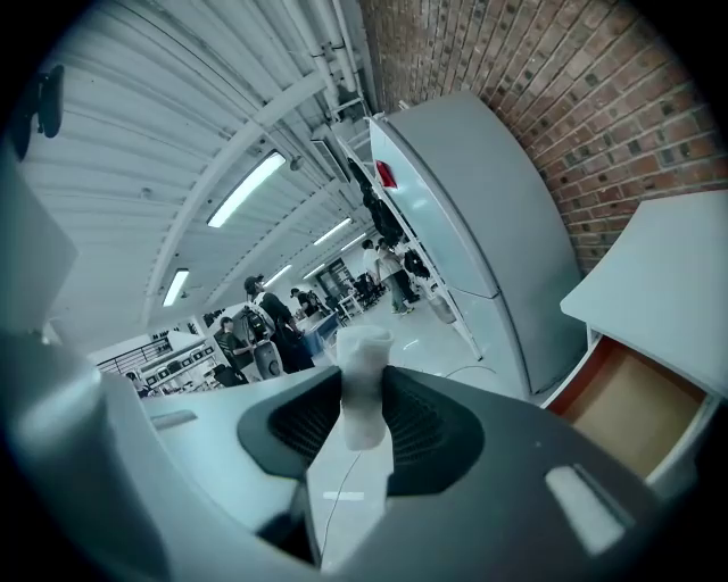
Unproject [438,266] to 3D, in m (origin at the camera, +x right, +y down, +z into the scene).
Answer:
(0.459, -0.109, 0.994)

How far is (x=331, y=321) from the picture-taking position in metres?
2.510

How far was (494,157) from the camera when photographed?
0.490 m

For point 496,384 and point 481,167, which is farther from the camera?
point 496,384

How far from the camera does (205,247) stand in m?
2.304

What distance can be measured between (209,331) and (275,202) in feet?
12.110

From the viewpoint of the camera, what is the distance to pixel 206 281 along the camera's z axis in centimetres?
315.6

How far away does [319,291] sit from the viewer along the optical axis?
468.6 centimetres

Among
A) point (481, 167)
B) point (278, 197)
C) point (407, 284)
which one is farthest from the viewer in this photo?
point (407, 284)

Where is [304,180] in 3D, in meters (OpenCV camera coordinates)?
(-0.993, -1.755, 2.542)

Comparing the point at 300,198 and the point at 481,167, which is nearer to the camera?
the point at 481,167

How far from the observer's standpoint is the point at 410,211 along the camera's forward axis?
2.907 feet

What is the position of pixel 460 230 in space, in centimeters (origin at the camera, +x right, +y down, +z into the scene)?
(34.0, -19.1, 54.2)

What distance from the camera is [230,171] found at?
4.945ft

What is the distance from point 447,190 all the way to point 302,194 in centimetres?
306.9

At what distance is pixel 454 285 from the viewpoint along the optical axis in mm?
905

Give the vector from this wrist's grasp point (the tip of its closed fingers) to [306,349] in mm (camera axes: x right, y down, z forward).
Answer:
(-645, 696, 1738)

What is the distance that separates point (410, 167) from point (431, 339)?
176.5cm

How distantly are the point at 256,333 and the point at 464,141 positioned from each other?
6.899 ft

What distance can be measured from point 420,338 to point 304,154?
2.947 m

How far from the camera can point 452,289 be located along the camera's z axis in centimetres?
97.7

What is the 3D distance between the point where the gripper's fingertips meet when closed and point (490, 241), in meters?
0.670

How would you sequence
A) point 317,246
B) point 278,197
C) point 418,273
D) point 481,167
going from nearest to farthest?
point 481,167 < point 418,273 < point 278,197 < point 317,246

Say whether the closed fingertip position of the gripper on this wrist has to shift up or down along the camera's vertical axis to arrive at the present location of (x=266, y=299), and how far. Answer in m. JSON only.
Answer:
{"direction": "down", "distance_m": 0.109}

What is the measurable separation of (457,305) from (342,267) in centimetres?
398.0

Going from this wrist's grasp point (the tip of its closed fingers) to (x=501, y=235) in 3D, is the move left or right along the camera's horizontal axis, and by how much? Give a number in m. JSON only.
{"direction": "right", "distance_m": 0.518}

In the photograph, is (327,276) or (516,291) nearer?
(516,291)
